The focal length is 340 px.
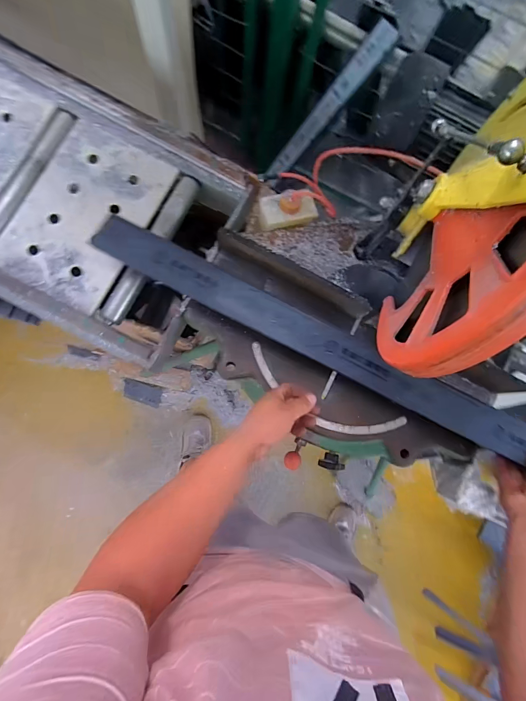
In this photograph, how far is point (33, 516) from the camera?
128.2cm

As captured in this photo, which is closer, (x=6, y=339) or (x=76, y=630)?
(x=76, y=630)

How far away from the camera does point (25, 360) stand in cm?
129.2

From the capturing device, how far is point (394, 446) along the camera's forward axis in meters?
0.589

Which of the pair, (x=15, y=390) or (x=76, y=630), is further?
(x=15, y=390)

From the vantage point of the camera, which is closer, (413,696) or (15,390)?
(413,696)

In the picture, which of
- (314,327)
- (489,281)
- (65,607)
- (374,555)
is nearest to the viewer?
(489,281)

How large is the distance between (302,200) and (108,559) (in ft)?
1.949

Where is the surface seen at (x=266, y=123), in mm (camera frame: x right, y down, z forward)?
(11, -751, 1129)

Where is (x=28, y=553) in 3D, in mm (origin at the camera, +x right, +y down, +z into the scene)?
(-874, 756, 1272)

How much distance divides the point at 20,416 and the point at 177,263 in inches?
44.85

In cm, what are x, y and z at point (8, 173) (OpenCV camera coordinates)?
(-44.2, -30.6, 59.2)

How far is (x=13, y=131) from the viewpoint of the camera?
60.0 cm

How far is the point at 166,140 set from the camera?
62.3 cm

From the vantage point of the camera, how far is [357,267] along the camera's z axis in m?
0.581

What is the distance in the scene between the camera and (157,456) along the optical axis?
1.330 metres

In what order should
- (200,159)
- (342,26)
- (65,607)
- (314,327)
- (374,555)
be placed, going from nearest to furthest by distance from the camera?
(65,607) < (314,327) < (200,159) < (342,26) < (374,555)

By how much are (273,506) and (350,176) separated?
1.298 m

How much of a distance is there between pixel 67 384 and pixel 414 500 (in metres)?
1.362

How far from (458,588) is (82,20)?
201.7 centimetres

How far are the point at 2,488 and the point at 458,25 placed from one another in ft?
6.154

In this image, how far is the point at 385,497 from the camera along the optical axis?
130.4 cm

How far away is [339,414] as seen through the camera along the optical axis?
1.919 feet
